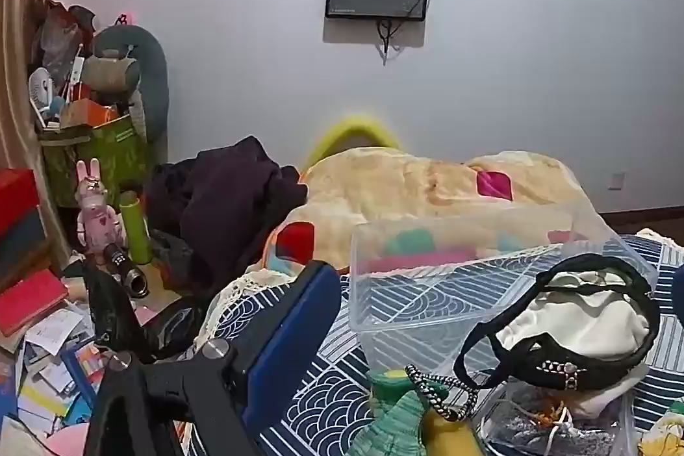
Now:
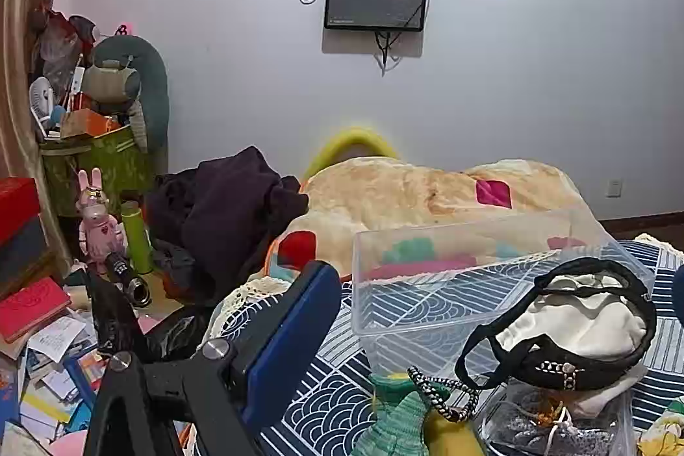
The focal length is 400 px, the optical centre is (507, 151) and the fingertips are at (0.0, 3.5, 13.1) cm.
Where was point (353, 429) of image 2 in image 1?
[349, 426]
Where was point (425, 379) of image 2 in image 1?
[423, 378]
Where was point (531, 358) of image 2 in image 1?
[532, 357]
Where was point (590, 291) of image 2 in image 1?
[593, 288]
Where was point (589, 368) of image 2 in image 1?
[591, 368]
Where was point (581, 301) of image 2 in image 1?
[583, 299]
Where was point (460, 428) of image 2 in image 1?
[459, 427]
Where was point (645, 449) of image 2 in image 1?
[646, 451]
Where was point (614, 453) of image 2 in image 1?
[615, 454]
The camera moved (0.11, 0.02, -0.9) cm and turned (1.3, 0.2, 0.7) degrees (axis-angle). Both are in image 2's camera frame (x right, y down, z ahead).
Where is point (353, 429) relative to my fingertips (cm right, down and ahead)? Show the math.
Same point in image 1: (349, 426)
Lens distortion: too large to triangulate
Estimated depth ≈ 23.5 cm
Right of the camera ≈ -11.9 cm
Down from the camera ≈ 21.3 cm
From the fingertips = (right, down, depth) - fingertips = (-11.9, 21.3, 23.5) - (0.0, 3.5, 13.1) = (-11.9, 17.8, 10.4) cm
Between the fingers? no
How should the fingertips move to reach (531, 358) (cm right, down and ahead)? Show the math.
Same point in image 1: (532, 357)
Lens distortion: too large to triangulate
Estimated depth ≈ 23.6 cm
Right of the camera ≈ 1.6 cm
Down from the camera ≈ 13.6 cm
From the fingertips = (right, down, depth) - fingertips = (1.6, 13.6, 23.6) - (0.0, 3.5, 13.1) = (1.6, 10.1, 10.5) cm
Between the fingers? no
